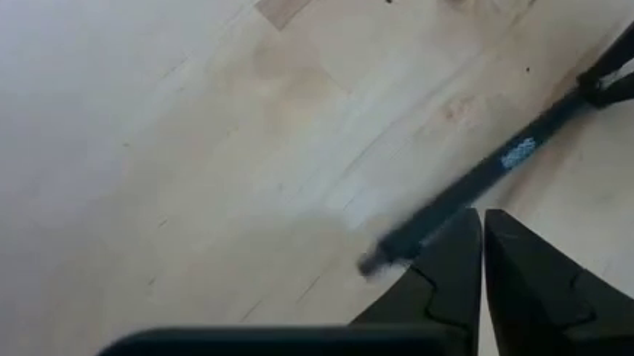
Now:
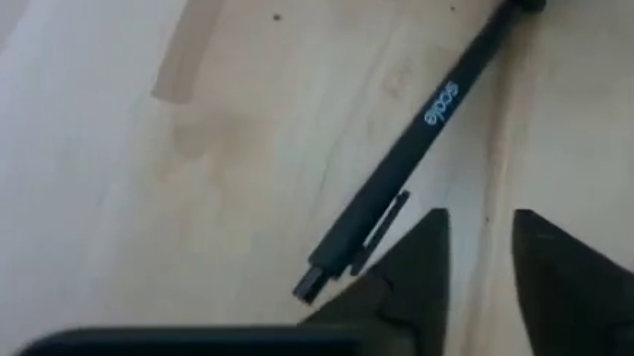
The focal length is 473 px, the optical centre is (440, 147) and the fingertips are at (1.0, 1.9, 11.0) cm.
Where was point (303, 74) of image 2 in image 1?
[386, 60]
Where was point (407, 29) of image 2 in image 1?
[484, 67]
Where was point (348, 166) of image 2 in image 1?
[385, 156]
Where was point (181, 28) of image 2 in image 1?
out of view
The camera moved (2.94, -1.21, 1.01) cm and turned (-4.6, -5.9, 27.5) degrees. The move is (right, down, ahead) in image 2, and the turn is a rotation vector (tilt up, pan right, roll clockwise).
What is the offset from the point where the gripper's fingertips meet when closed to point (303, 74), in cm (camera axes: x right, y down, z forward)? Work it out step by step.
Same point in image 1: (386, 60)
Lens distortion: small
Without the rotation = (386, 60) rotated by (4.6, 5.9, -27.5) degrees = (390, 46)
Disparity in x = 390 − 303 = 87 px
Pixels from centre = 390 − 440 = -50 px
Depth = (focal length × move right − pixels from centre × move ahead) / disparity = (473 × 2.94 − (-50) × 1.01) / 87 = (1390.62 − (-50.5)) / 87 = 1441.12 / 87 = 16.6 cm
Right of the camera = (x − centre x) × depth / focal length = (303 − 440) × 16.6 / 473 = -4.8 cm
Down from the camera = (y − centre y) × depth / focal length = (74 − 147) × 16.6 / 473 = -2.6 cm
From the fingertips = (right, down, depth) − fingertips = (-4.8, -2.6, 16.6) − (1.0, 1.9, 11.0) = (-5.8, -4.5, 5.6) cm
Between the fingers? no
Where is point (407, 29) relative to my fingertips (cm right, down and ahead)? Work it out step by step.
Same point in image 1: (484, 67)
Lens distortion: small
Without the rotation = (484, 67) rotated by (4.6, 5.9, -27.5) degrees = (481, 4)
Disparity in x = 481 − 407 = 74 px
Pixels from centre = 481 − 440 = 41 px
Depth = (focal length × move right − pixels from centre × move ahead) / disparity = (473 × 2.94 − 41 × 1.01) / 74 = (1390.62 − 41.41) / 74 = 1349.21 / 74 = 18.2 cm
Right of the camera = (x − centre x) × depth / focal length = (407 − 440) × 18.2 / 473 = -1.3 cm
Down from the camera = (y − centre y) × depth / focal length = (29 − 147) × 18.2 / 473 = -4.5 cm
From the fingertips = (right, down, depth) − fingertips = (-1.3, -4.5, 18.2) − (1.0, 1.9, 11.0) = (-2.3, -6.4, 7.2) cm
Between the fingers? no
